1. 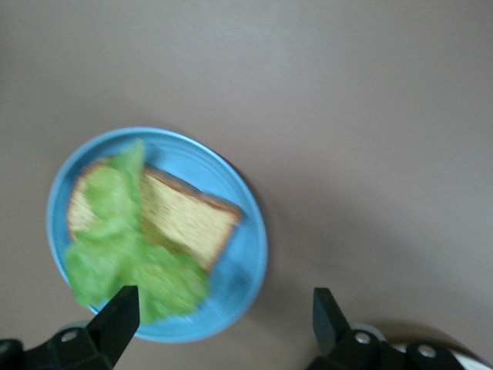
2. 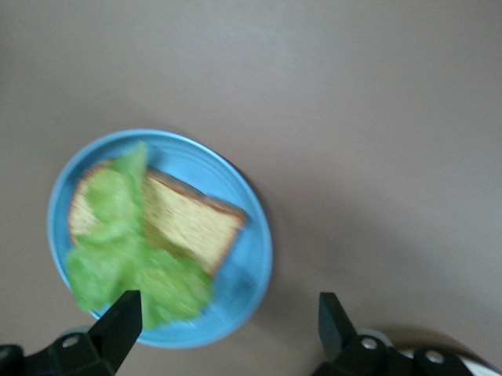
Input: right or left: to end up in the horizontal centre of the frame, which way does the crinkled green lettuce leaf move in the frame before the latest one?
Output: right
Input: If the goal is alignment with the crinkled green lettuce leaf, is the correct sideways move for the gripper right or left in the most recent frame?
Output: left
